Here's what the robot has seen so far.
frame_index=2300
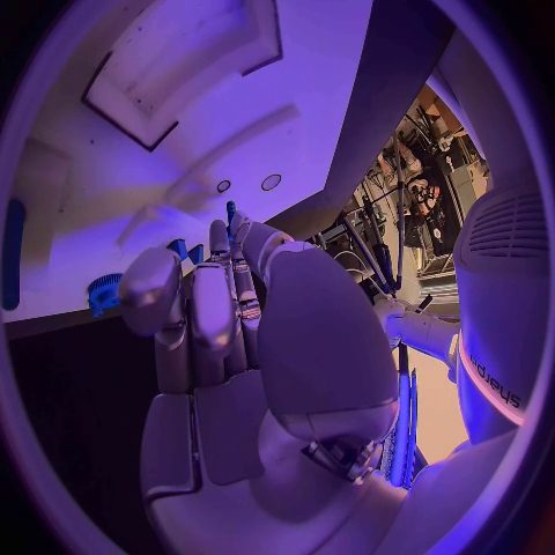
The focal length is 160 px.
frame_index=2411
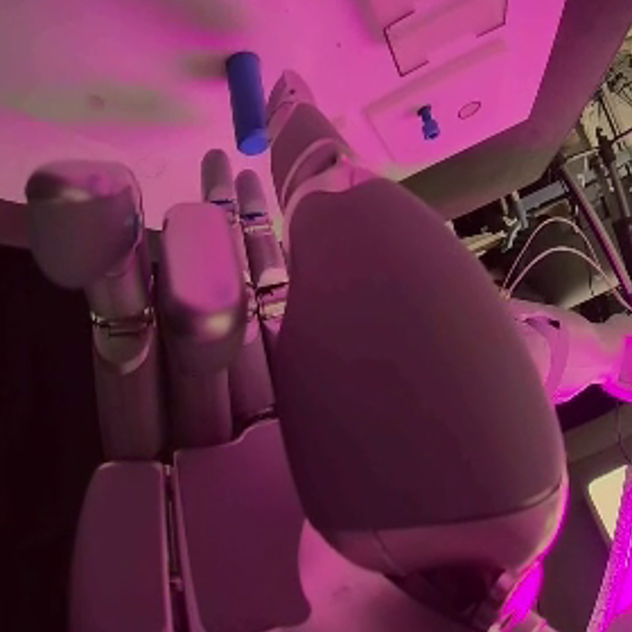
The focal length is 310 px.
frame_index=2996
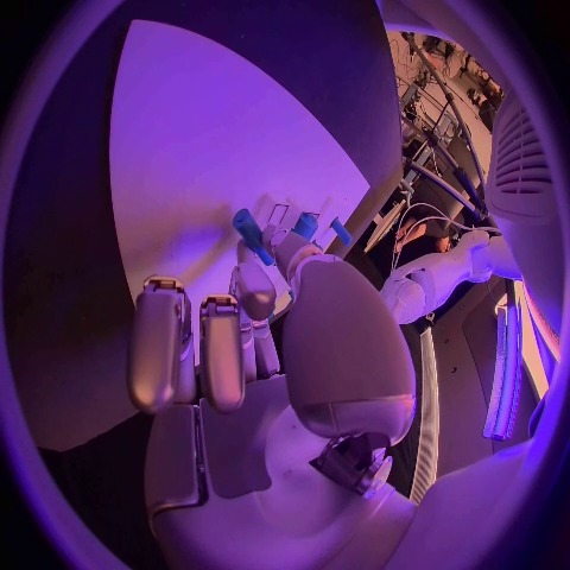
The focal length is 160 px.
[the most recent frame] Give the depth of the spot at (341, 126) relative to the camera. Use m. roughly 0.122 m
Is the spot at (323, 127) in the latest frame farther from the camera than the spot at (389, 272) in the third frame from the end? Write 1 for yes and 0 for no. 0
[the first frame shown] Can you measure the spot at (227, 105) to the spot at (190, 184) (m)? roughly 0.056 m
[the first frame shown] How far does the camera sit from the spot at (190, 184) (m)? roughly 0.101 m
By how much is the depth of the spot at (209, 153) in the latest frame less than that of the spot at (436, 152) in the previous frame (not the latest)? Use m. 0.208 m
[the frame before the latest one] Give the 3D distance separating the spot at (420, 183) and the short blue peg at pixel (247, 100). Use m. roughly 0.312 m
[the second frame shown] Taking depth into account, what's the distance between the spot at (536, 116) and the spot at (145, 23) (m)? roughly 0.387 m
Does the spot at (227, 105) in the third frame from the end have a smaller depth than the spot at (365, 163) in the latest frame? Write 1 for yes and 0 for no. 1
